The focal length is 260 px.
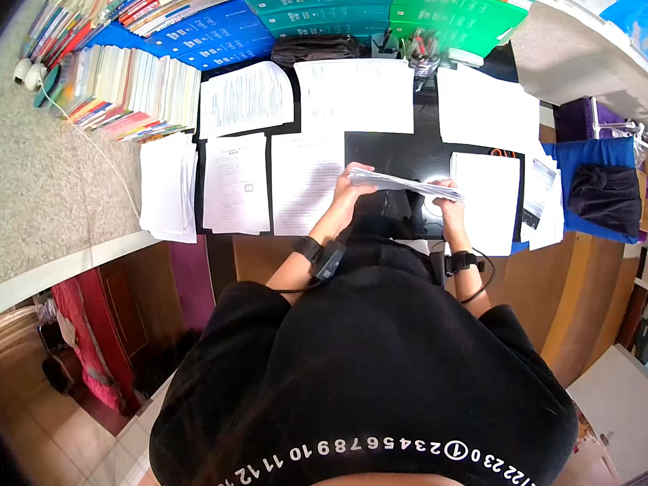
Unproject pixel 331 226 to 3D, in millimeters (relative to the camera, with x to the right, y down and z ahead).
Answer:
(14, -30, 465)

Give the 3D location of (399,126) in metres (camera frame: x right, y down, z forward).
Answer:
(0.201, -0.314, 0.628)

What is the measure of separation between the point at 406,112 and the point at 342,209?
384 mm

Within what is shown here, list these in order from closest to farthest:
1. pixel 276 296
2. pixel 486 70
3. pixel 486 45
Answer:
pixel 276 296 < pixel 486 45 < pixel 486 70

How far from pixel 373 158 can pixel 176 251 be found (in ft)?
5.159

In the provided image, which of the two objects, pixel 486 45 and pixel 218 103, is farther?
pixel 218 103

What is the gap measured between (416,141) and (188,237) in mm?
767

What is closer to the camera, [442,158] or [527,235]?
[442,158]

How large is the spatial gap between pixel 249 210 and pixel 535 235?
3.774 feet

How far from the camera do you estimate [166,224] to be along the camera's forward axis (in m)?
0.765

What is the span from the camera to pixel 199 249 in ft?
5.236

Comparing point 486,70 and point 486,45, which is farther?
point 486,70

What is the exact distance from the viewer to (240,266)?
1.564 m

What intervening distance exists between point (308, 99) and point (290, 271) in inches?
19.85

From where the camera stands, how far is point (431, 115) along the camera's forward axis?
606 millimetres

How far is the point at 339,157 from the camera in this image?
681 millimetres

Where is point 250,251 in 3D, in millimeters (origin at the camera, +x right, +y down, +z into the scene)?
(-442, 55, 1522)

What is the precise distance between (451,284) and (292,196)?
0.484 metres

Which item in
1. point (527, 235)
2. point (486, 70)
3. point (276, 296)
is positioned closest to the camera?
point (276, 296)

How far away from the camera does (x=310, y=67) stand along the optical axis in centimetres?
57.1

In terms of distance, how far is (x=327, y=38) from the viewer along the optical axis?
496 mm

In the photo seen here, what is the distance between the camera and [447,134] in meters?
0.617

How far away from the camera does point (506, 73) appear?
0.514m
